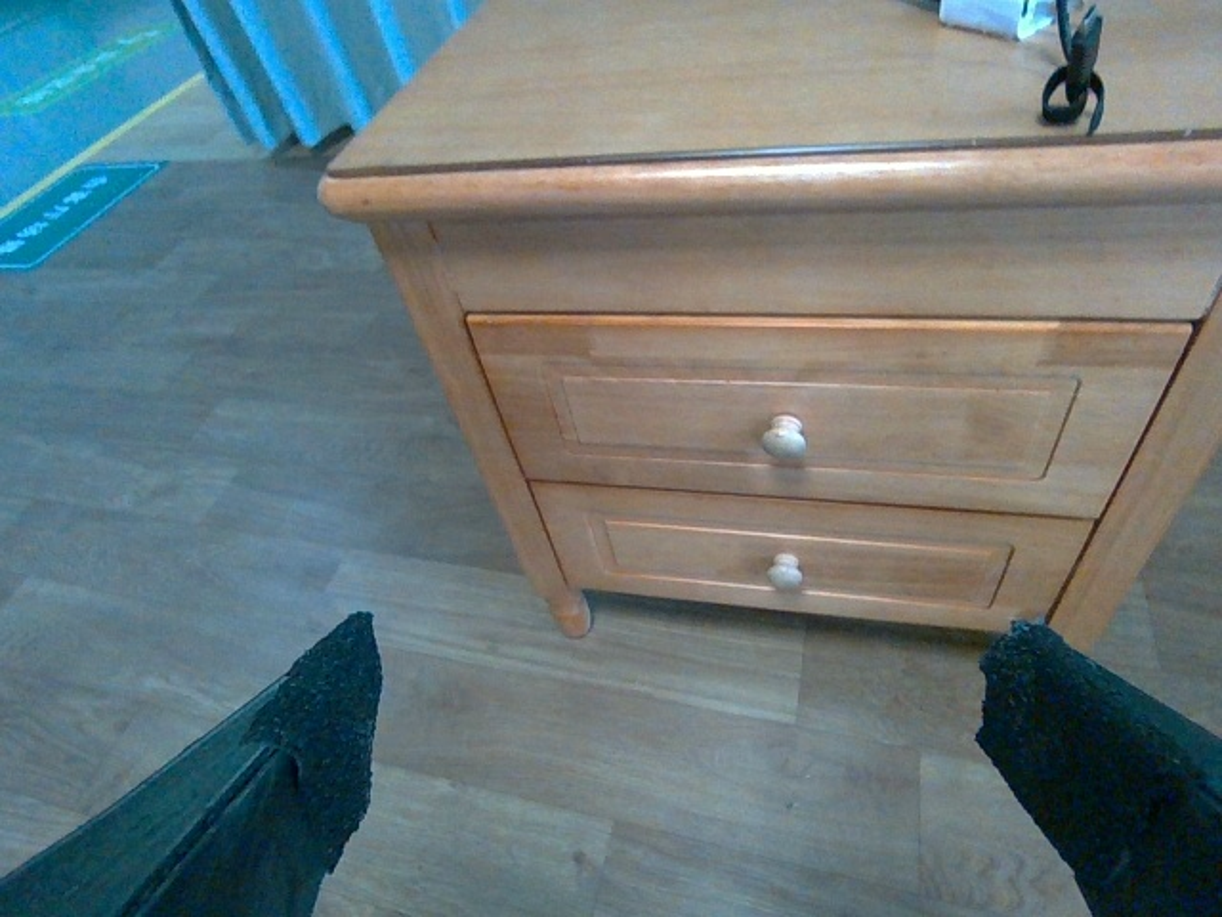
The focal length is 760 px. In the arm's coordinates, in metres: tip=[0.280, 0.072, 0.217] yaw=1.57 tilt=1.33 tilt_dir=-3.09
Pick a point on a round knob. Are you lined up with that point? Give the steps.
Round knob: at (783, 440)
Spot straight below the gripper: below the picture
Offset right in the picture ≈ 0.049 m
Offset up in the picture ≈ 0.265 m
Picture right, in the arm's axes = (cos(yaw), sin(yaw)) = (cos(1.57), sin(1.57)) = (0.001, 1.000)
Picture up, in the arm's axes = (-sin(yaw), cos(yaw)) = (-1.000, 0.001)
Move = offset right · picture right + offset up · picture up = 0.049 · (0.001, 1.000) + 0.265 · (-1.000, 0.001) = (-0.265, 0.049) m
Goal = tip + move = (0.280, 0.072) + (-0.265, 0.049) = (0.015, 0.121) m
Distance to move = √((-0.265)² + 0.049²) = 0.269 m
Lined up (within 0.02 m)? 0.269 ≥ 0.02, so no
